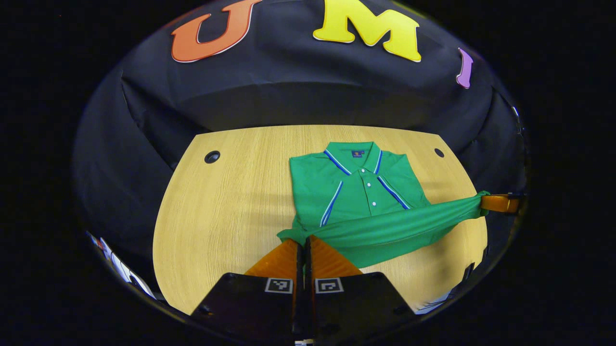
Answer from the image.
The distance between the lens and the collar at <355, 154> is 435 mm.
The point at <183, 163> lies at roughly 408 mm from the camera.
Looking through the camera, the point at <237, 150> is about 451 mm away.
